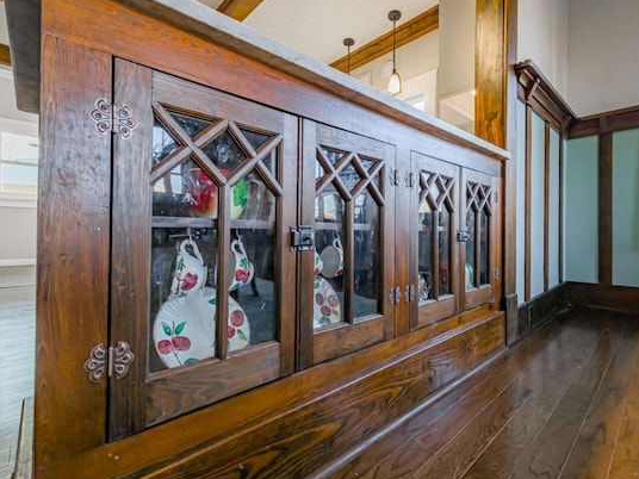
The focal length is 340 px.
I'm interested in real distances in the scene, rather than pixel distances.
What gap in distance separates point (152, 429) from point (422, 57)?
453 centimetres

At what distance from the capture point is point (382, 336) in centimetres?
111

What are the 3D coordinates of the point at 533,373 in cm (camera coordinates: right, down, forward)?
(102, 64, 153)

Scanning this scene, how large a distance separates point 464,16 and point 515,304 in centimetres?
205

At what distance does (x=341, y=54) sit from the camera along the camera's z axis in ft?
15.7

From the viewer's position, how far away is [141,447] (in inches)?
25.0

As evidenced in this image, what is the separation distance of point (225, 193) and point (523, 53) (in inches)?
95.2

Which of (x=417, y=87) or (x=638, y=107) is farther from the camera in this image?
(x=417, y=87)

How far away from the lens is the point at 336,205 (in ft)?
3.34

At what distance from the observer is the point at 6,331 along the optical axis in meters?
2.18

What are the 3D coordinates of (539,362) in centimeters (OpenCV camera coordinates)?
(113, 64, 165)

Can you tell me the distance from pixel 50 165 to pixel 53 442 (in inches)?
17.2

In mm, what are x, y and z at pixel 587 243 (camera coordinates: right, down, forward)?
(2425, 39, 2882)

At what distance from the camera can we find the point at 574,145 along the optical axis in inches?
116

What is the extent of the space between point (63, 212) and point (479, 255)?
1.65m

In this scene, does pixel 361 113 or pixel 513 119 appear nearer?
pixel 361 113

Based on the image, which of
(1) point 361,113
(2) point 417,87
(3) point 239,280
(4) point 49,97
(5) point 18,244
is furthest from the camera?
(5) point 18,244

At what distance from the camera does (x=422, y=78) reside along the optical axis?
4.00 m

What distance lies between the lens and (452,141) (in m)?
1.45

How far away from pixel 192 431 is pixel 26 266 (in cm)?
634

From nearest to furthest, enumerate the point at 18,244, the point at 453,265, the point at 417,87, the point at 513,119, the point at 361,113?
1. the point at 361,113
2. the point at 453,265
3. the point at 513,119
4. the point at 417,87
5. the point at 18,244

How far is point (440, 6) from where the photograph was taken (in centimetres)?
252
